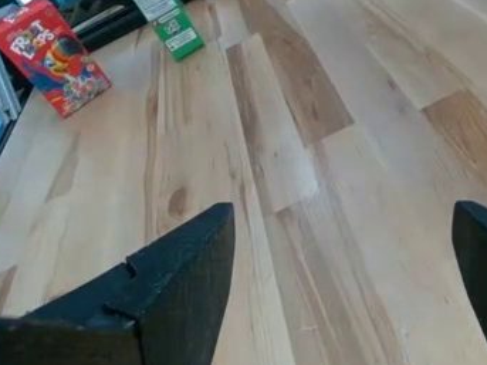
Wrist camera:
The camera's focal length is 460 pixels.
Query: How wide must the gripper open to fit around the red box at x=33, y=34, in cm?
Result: 7.2 cm
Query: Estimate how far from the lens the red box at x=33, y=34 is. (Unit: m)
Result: 0.524 m
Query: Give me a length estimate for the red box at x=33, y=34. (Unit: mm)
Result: 126 mm
